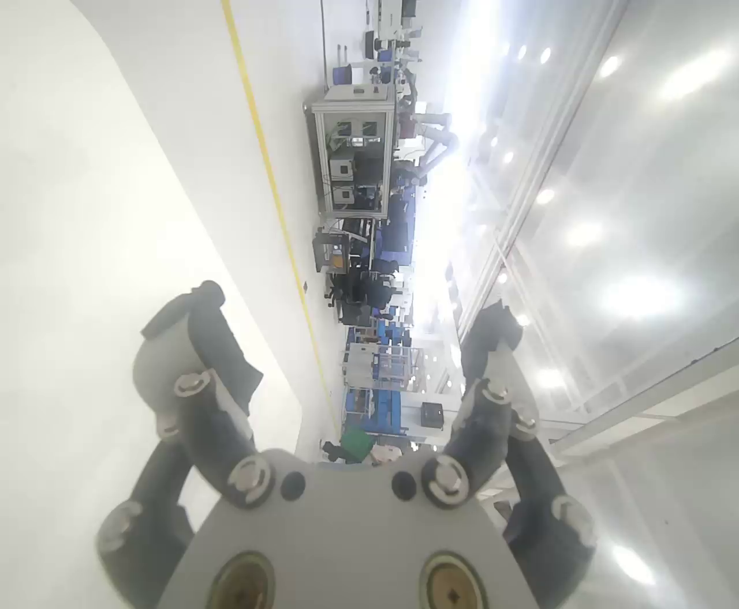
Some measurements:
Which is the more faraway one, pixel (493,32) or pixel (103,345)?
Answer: pixel (493,32)
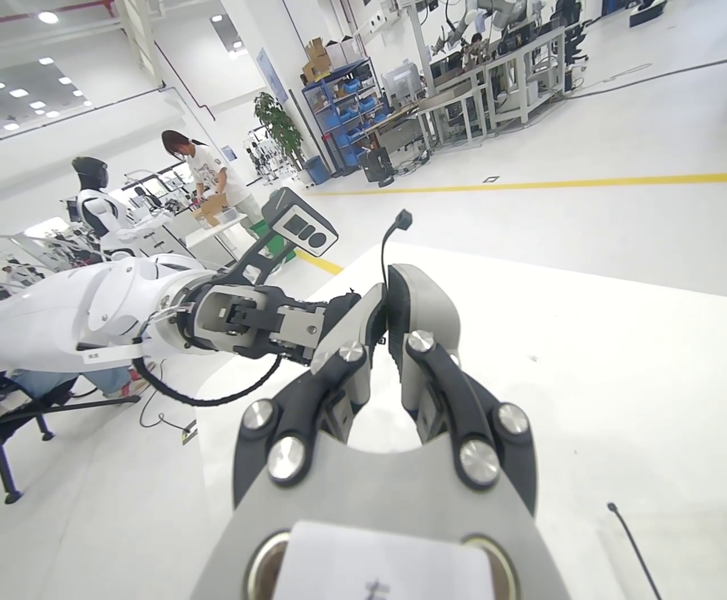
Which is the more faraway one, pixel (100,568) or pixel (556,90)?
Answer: pixel (556,90)
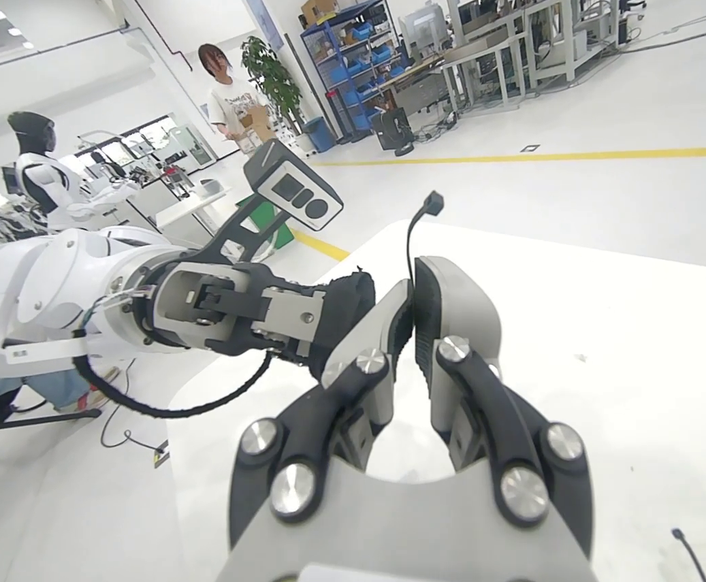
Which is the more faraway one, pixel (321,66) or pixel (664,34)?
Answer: pixel (321,66)
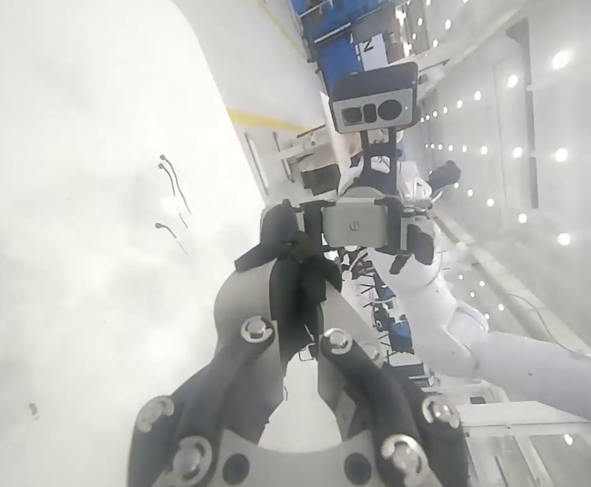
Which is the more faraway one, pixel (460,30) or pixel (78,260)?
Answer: pixel (460,30)
